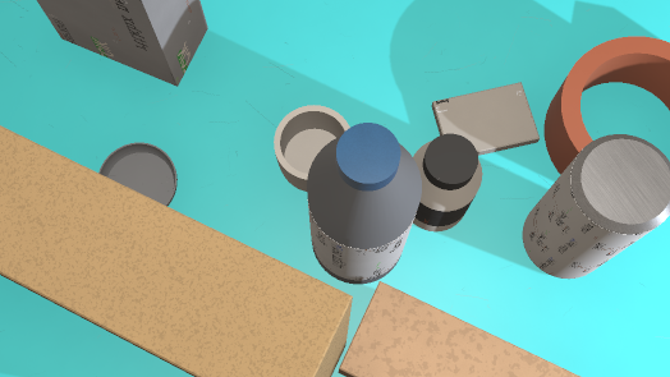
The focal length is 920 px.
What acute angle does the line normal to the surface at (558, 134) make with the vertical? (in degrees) ~90°.
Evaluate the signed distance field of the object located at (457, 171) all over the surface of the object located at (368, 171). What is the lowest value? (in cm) ~0.6 cm.
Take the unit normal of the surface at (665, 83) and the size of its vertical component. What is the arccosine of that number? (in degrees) ~90°.
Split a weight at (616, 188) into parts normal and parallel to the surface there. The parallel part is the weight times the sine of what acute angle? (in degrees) ~0°.
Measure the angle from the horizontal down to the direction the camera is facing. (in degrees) ~74°.
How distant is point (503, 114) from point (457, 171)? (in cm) ~11.1 cm.
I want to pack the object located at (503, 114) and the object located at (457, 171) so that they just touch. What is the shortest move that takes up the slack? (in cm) ~0.6 cm.
